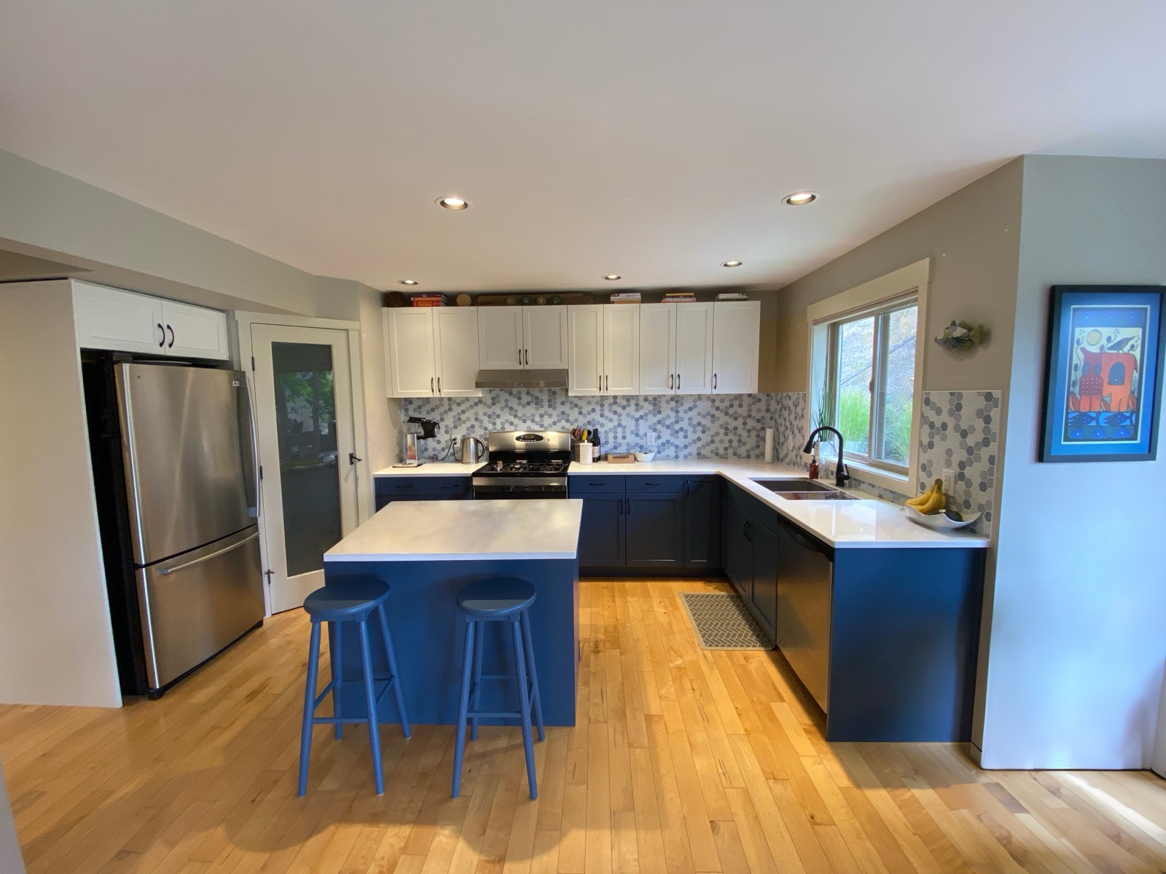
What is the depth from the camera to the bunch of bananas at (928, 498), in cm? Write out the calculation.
Edges: (906, 505), (942, 480)
Real size across the view ≈ 18.7 cm
Apparent size = sqrt((942 - 906)^2 + (505 - 480)^2) = 44 px
Focal length ≈ 470 px
Distance = focal length * real size / apparent size = 470 * 18.7 / 44 = 199.8 cm
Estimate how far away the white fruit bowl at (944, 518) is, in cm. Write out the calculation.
Edges: (903, 509), (978, 517)
Real size across the view ≈ 30.6 cm
Apparent size = sqrt((978 - 903)^2 + (517 - 509)^2) = 75 px
Distance = focal length * real size / apparent size = 470 * 30.6 / 75 = 191.8 cm
